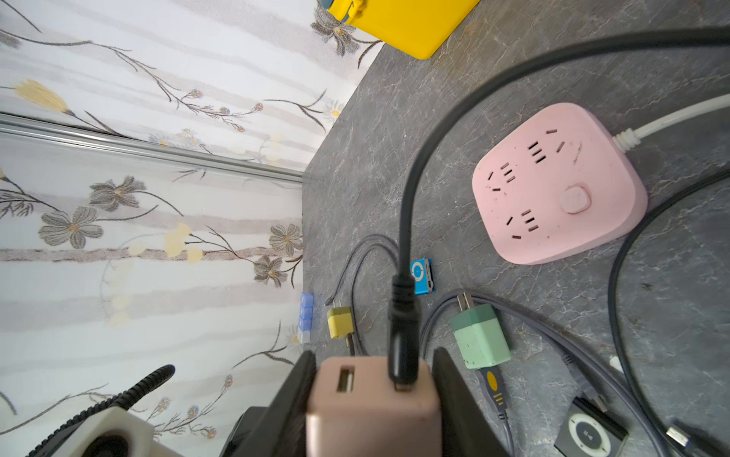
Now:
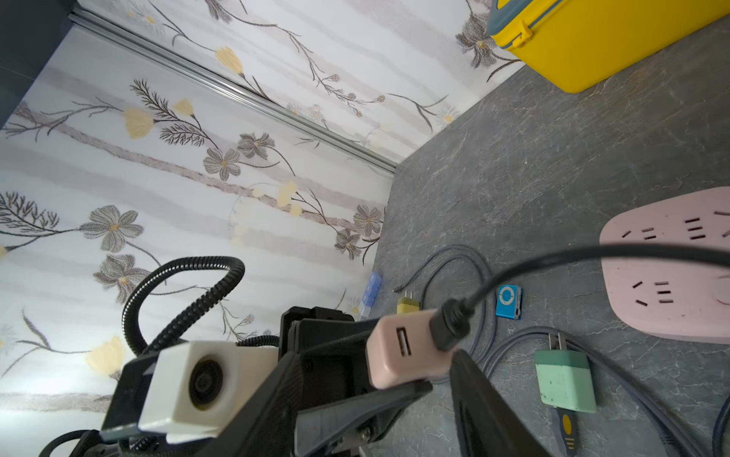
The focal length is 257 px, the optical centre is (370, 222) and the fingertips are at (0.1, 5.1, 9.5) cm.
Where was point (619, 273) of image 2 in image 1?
[494, 215]
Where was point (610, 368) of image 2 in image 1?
[512, 309]
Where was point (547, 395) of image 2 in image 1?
[468, 359]
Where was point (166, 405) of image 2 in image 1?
out of view
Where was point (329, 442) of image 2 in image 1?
out of view
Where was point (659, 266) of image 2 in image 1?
[520, 197]
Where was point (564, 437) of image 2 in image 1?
[492, 395]
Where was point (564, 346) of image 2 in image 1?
[472, 303]
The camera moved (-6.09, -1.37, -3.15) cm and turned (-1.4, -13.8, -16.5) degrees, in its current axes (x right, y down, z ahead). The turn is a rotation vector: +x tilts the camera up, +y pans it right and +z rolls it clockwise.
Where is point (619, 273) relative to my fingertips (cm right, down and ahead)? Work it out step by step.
In image 1: (494, 215)
Lens distortion: small
Without the rotation = (494, 215) rotated by (1.4, 13.8, 16.5) degrees = (578, 258)
Shift in x = 578 - 619 = -41 px
Pixels from centre = 578 - 370 = 208 px
Depth = (focal length * move right - pixels from centre * move ahead) / shift = (257 * (-6.09) - 208 * (-3.15)) / (-41) = (-1565.13 - (-655.2)) / (-41) = -909.93 / (-41) = 22.2 cm
Right of the camera ≈ 21.6 cm
Down from the camera ≈ 4.2 cm
Offset = (right, down, depth) - fingertips = (21.6, 4.2, 22.2) - (0.1, 5.1, 9.5) = (21.5, -0.9, 12.7) cm
Between the fingers? no
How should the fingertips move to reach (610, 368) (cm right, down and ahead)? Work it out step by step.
In image 1: (512, 309)
Lens distortion: small
Without the rotation = (512, 309) rotated by (1.4, 13.8, 16.5) degrees = (566, 369)
Shift in x = 566 - 610 = -44 px
Pixels from centre = 566 - 370 = 196 px
Depth = (focal length * move right - pixels from centre * move ahead) / shift = (257 * (-6.09) - 196 * (-3.15)) / (-44) = (-1565.13 - (-617.4)) / (-44) = -947.73 / (-44) = 21.5 cm
Right of the camera ≈ 20.1 cm
Down from the camera ≈ 11.5 cm
Offset = (right, down, depth) - fingertips = (20.1, 11.5, 21.5) - (0.1, 5.1, 9.5) = (20.0, 6.4, 12.0) cm
Between the fingers? no
